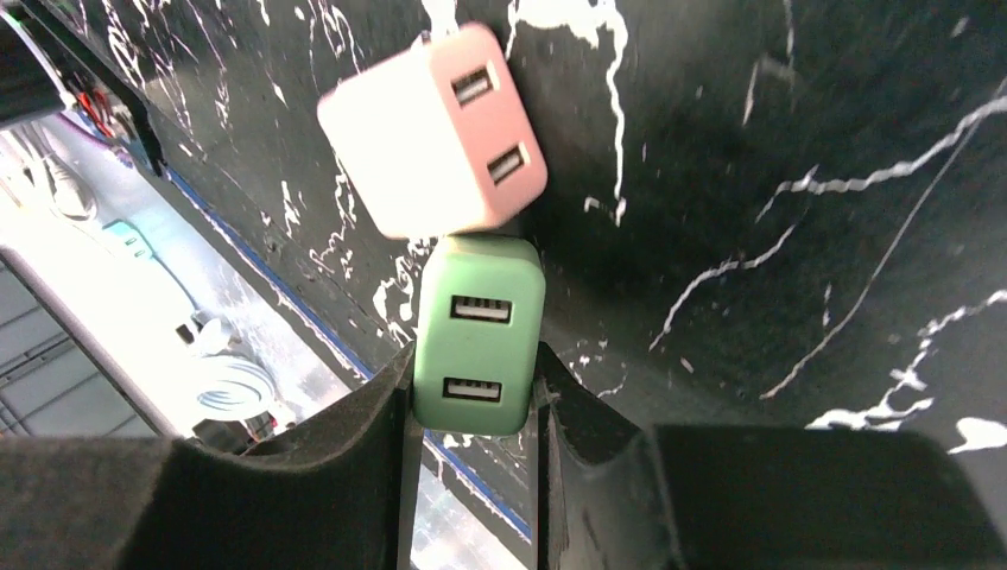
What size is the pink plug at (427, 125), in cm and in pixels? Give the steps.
Actual size ≈ 3.9 cm
Opposite edges: (397, 55), (472, 230)
Size in the image = sqrt((472 - 397)^2 + (230 - 55)^2) = 190 px
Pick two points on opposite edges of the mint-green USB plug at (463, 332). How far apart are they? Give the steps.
Actual size ≈ 2.6 cm
Opposite edges: (419, 328), (536, 339)
Size in the image = sqrt((536 - 419)^2 + (339 - 328)^2) = 118 px
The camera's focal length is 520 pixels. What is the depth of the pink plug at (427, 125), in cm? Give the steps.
Depth = focal length * actual size / size in the image = 520 * 3.9 / 190 = 10.7 cm
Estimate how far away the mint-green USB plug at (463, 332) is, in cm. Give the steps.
Depth = focal length * actual size / size in the image = 520 * 2.6 / 118 = 11.5 cm
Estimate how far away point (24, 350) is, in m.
1.872
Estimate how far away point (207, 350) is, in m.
0.588
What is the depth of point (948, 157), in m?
0.074
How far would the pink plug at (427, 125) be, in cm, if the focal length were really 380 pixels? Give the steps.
Depth = focal length * actual size / size in the image = 380 * 3.9 / 190 = 7.8 cm
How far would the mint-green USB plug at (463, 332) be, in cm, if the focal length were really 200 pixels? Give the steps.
Depth = focal length * actual size / size in the image = 200 * 2.6 / 118 = 4.4 cm
